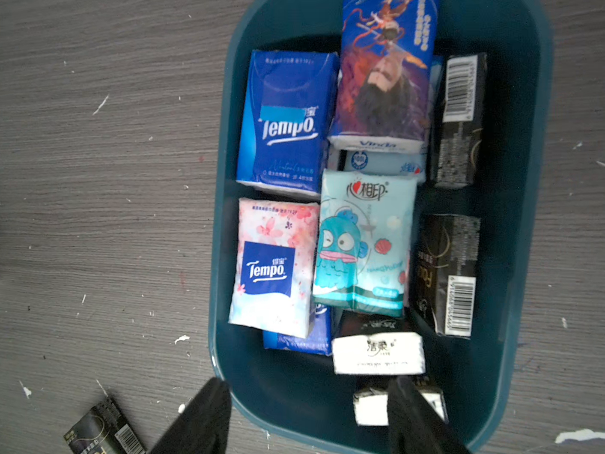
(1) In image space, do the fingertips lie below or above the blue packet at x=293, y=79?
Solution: Below
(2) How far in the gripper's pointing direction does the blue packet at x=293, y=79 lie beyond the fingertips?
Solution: About 11.7 cm
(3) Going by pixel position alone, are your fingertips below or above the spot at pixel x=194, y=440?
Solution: Above
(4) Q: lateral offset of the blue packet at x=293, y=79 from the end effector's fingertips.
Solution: 1.4 cm left
